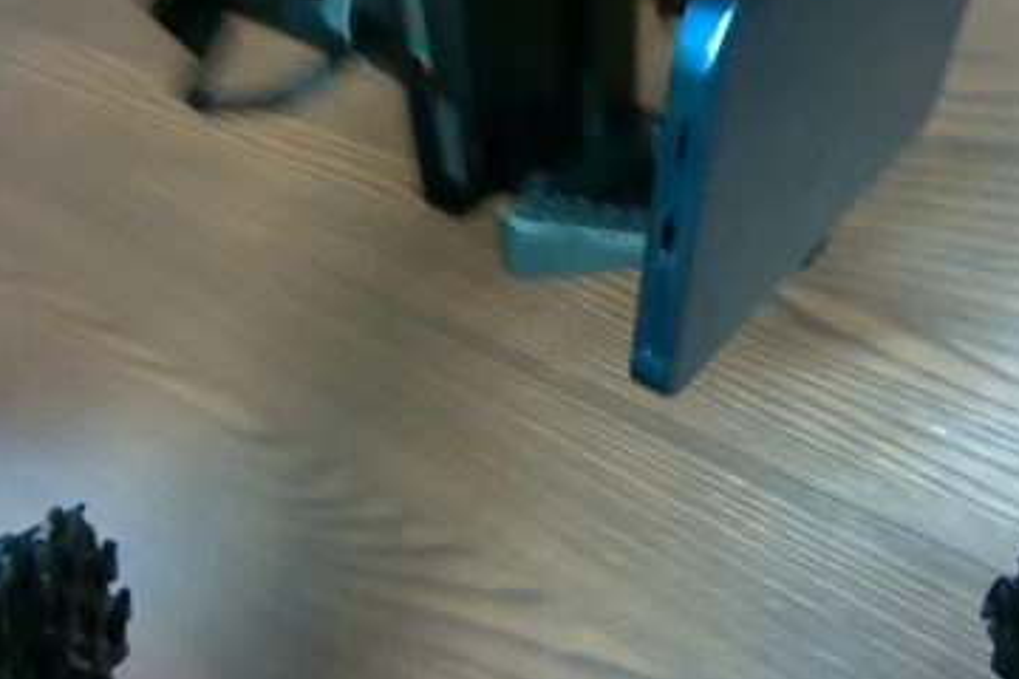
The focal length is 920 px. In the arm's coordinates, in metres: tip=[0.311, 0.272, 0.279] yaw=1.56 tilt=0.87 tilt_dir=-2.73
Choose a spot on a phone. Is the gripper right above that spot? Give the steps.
Phone: at (810, 97)
Spot straight below the gripper: (917, 562)
Offset right in the picture ≈ 0.017 m, ignoring height (the point only appears left of the landing spot because of the viewpoint)
Offset up in the picture ≈ 0.079 m
Picture right, in the arm's axes = (cos(yaw), sin(yaw)) = (cos(1.56), sin(1.56)) = (0.011, 1.000)
Picture up, in the arm's axes = (-sin(yaw), cos(yaw)) = (-1.000, 0.011)
Move = offset right · picture right + offset up · picture up = 0.017 · (0.011, 1.000) + 0.079 · (-1.000, 0.011) = (-0.079, 0.018) m
Goal = tip + move = (0.311, 0.272) + (-0.079, 0.018) = (0.232, 0.290) m
Distance to move = √((-0.079)² + 0.018²) = 0.081 m
Lined up (within 0.02 m)? 0.081 ≥ 0.02, so no
